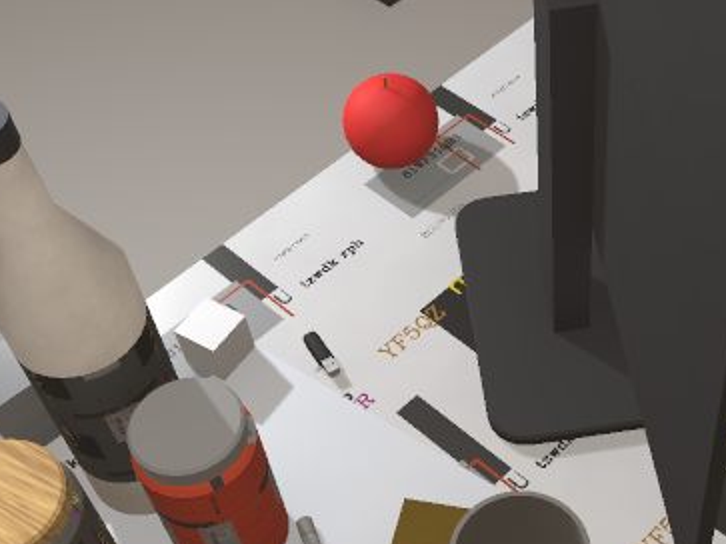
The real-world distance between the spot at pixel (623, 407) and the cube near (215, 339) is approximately 28 centimetres.
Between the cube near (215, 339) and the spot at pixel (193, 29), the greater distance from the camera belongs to the spot at pixel (193, 29).
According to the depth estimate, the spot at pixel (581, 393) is 82 centimetres from the camera.
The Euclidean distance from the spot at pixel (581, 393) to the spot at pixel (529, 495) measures 18 centimetres.
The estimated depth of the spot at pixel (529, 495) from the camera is 66 centimetres.
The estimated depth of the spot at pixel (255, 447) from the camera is 71 centimetres.
